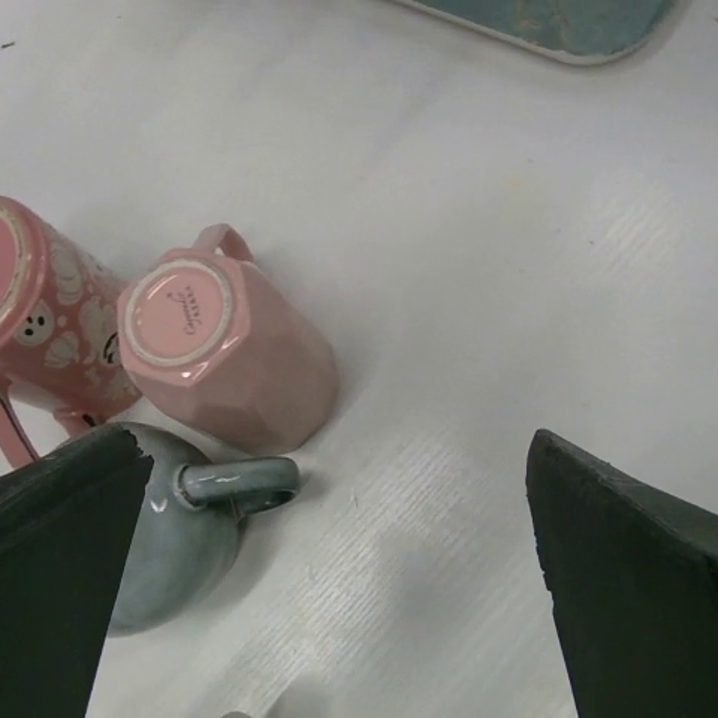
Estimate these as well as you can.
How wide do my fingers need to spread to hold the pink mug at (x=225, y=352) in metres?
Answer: 0.070 m.
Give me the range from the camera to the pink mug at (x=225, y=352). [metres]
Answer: 0.255 m.
